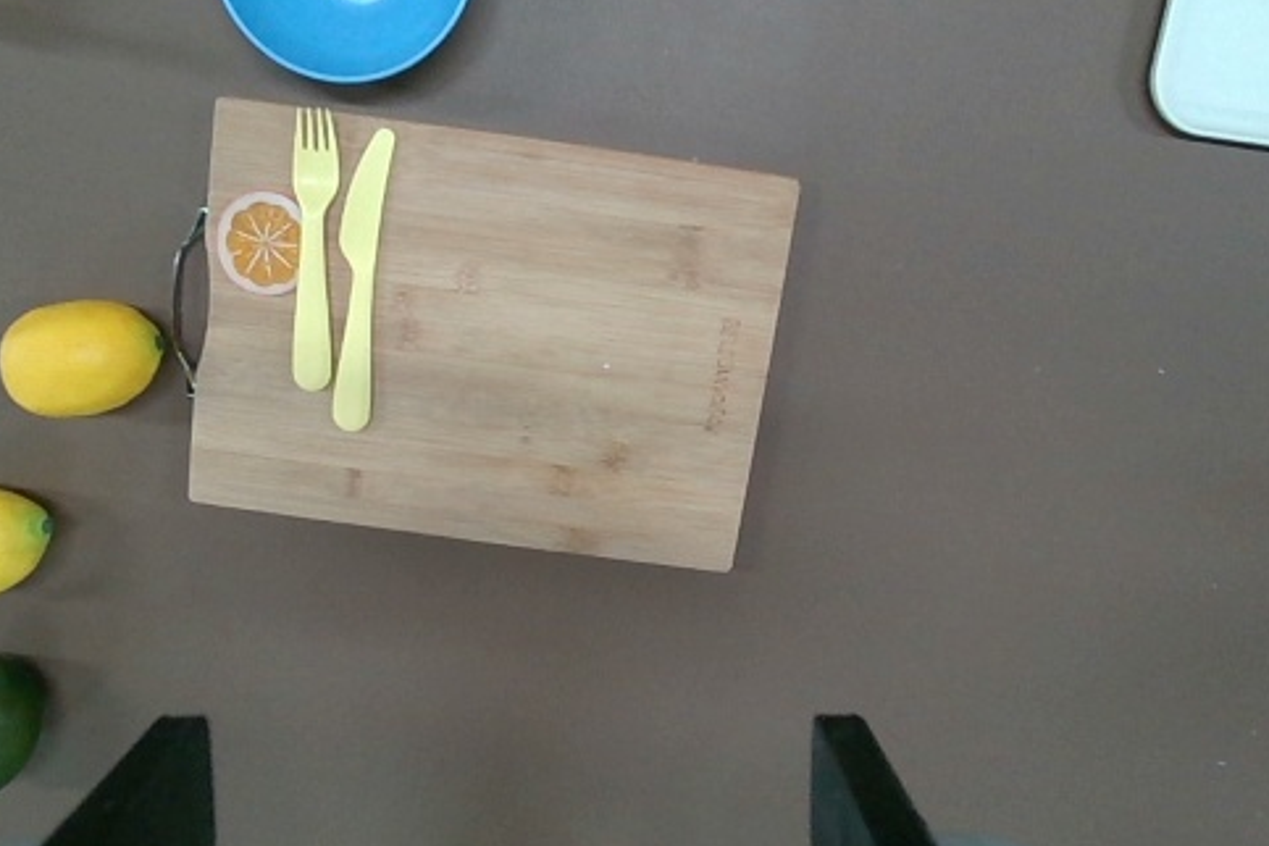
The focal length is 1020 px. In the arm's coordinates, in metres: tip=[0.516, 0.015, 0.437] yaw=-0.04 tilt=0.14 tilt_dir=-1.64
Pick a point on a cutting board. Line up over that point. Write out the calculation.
Cutting board: at (579, 300)
Spot straight below the gripper: (563, 293)
Offset right in the picture ≈ 0.009 m
Offset up in the picture ≈ -0.005 m
Picture right, in the arm's axes = (cos(yaw), sin(yaw)) = (cos(-0.04), sin(-0.04)) = (0.999, -0.040)
Picture up, in the arm's axes = (-sin(yaw), cos(yaw)) = (0.040, 0.999)
Move = offset right × picture right + offset up × picture up = 0.009 × (0.999, -0.040) + (-0.005) × (0.040, 0.999) = (0.009, -0.005) m
Goal = tip + move = (0.516, 0.015) + (0.009, -0.005) = (0.525, 0.010) m
Length of the move = √(0.009² + (-0.005)²) = 0.010 m
Lined up to begin with (within 0.02 m)? 0.010 < 0.02, so yes
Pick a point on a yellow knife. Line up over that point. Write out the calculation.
Yellow knife: at (363, 211)
Spot straight below the gripper: (563, 293)
Offset right in the picture ≈ -0.110 m
Offset up in the picture ≈ 0.050 m
Picture right, in the arm's axes = (cos(yaw), sin(yaw)) = (cos(-0.04), sin(-0.04)) = (0.999, -0.040)
Picture up, in the arm's axes = (-sin(yaw), cos(yaw)) = (0.040, 0.999)
Move = offset right × picture right + offset up × picture up = -0.110 × (0.999, -0.040) + 0.050 × (0.040, 0.999) = (-0.108, 0.054) m
Goal = tip + move = (0.516, 0.015) + (-0.108, 0.054) = (0.408, 0.069) m
Length of the move = √((-0.108)² + 0.054²) = 0.121 m
Lined up to begin with (within 0.02 m)? 0.121 ≥ 0.02, so no
